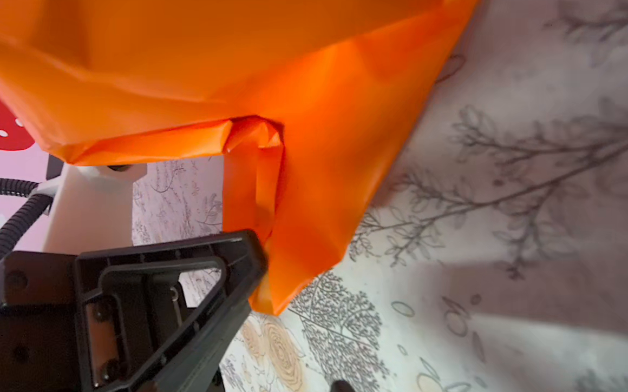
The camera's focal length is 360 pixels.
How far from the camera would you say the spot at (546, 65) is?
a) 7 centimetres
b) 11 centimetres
a

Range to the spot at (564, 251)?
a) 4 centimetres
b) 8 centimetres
b

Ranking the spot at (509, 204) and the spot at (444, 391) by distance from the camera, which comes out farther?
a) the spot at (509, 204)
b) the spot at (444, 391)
b

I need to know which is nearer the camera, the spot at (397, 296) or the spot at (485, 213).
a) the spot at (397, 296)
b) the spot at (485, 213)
b

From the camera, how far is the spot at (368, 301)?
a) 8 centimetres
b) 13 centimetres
b

